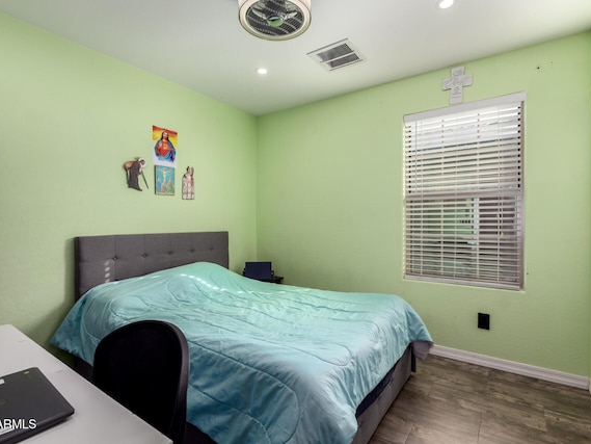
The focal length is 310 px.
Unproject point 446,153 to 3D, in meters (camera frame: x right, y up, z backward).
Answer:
(1.40, 0.63, -2.89)

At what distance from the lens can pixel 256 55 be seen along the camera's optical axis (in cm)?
256

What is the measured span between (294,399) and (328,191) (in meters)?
2.50

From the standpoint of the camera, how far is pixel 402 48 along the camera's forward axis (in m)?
2.47

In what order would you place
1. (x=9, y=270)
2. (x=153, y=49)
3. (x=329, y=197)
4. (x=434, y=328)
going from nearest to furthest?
(x=9, y=270) < (x=153, y=49) < (x=434, y=328) < (x=329, y=197)

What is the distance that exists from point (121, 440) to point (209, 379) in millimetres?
784

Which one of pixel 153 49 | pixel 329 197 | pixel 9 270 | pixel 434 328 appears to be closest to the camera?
pixel 9 270

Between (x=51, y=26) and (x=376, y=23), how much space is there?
227 cm

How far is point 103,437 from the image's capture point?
2.55 ft

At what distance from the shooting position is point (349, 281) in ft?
11.0

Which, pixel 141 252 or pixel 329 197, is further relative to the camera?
pixel 329 197

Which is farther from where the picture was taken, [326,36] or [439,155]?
[439,155]

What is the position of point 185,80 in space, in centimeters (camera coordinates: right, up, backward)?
(-106, 136, -300)

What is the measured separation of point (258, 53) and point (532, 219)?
2.58 m

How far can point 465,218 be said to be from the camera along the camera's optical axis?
2802 millimetres

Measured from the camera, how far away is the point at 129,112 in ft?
8.88

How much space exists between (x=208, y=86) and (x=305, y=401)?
117 inches

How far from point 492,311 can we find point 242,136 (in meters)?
3.19

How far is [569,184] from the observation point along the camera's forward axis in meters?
2.37

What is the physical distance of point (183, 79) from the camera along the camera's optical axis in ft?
9.79

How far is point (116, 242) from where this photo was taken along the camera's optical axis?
2556mm

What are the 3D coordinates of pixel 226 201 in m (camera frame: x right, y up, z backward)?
(-0.80, 0.24, -3.63)

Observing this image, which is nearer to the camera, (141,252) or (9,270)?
(9,270)
